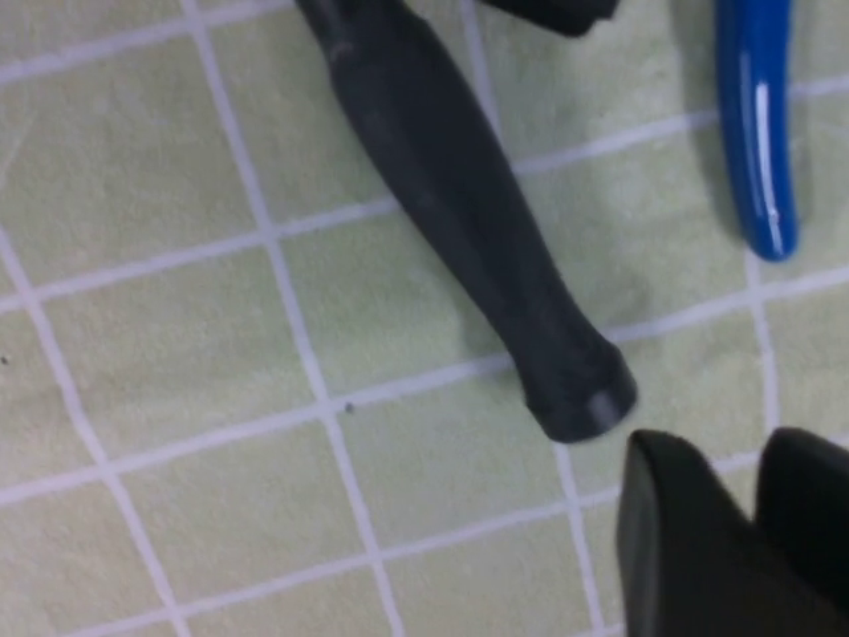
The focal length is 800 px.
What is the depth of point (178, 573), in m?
0.193
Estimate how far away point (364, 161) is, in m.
0.163
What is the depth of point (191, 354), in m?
0.175
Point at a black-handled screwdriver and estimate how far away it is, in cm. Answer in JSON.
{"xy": [466, 226], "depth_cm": 14.9}
